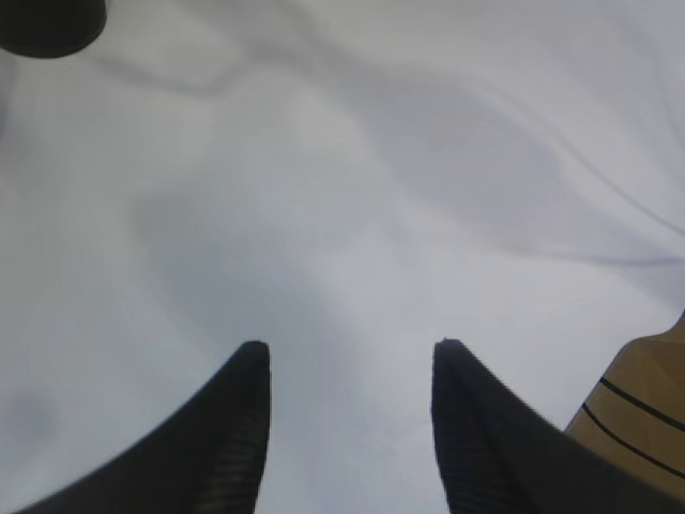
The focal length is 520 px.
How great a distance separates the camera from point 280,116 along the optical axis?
1.253ft

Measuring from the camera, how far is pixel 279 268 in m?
0.341

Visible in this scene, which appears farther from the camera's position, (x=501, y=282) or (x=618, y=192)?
(x=618, y=192)

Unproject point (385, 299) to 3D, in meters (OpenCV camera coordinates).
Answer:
(0.029, 0.041, 0.357)

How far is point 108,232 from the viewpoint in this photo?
1.032ft

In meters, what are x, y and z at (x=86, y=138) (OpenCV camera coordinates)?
(-0.160, -0.063, 0.330)

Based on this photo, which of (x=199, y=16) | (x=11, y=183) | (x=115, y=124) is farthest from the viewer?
(x=199, y=16)

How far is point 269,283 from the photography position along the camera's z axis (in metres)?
0.335

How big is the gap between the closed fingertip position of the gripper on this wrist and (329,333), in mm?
218

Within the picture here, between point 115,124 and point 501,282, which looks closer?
point 115,124

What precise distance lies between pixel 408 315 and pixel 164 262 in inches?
6.38

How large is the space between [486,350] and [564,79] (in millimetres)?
280

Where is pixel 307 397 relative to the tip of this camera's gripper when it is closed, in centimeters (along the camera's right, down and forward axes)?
(-2.4, 6.4, 19.7)

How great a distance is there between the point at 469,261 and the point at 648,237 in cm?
18.4

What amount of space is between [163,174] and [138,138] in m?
0.029

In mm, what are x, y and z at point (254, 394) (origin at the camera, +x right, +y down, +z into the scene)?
(-17, 29, 100)

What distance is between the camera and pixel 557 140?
0.464 meters

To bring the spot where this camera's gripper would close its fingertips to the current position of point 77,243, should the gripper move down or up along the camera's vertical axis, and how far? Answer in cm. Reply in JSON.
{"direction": "up", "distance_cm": 2.9}

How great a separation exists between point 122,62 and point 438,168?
23.8cm

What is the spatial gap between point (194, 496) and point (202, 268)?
0.268 meters

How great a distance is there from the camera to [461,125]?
0.435 m

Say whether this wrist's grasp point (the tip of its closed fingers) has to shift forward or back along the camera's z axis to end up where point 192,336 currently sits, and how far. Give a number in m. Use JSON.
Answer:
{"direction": "forward", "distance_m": 0.188}

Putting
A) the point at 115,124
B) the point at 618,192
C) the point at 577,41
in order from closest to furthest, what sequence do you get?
the point at 115,124
the point at 618,192
the point at 577,41

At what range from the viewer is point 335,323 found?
0.340 meters

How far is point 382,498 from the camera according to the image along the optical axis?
312mm

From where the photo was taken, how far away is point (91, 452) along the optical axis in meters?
0.274

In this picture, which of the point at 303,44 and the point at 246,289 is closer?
the point at 246,289
